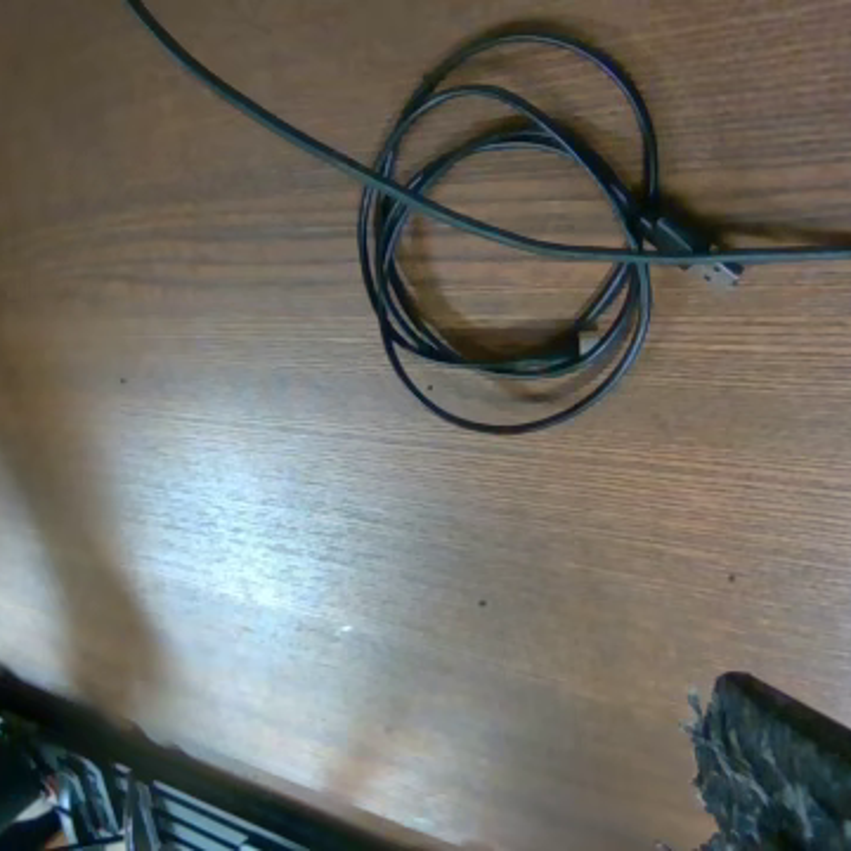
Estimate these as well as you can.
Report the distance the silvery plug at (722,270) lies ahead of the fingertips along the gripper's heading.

16.3 centimeters from the fingertips.

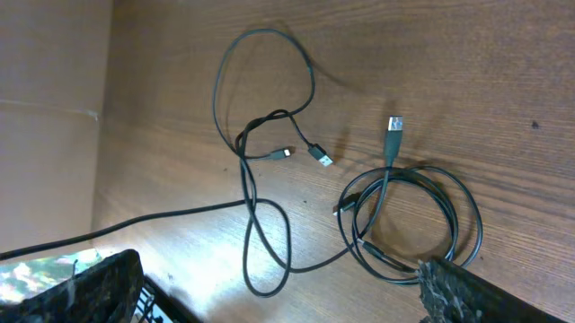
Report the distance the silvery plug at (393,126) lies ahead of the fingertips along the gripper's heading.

19.5 centimeters from the fingertips.

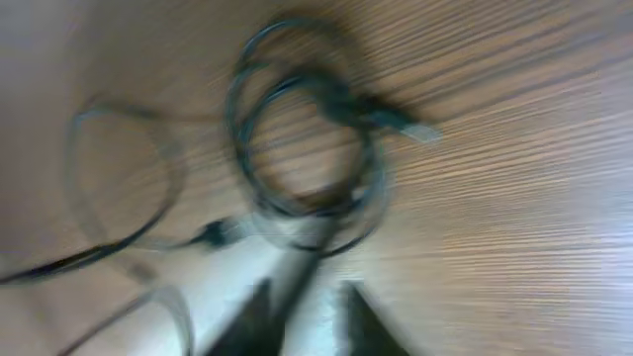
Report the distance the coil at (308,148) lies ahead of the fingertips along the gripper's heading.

11.1 centimeters from the fingertips.

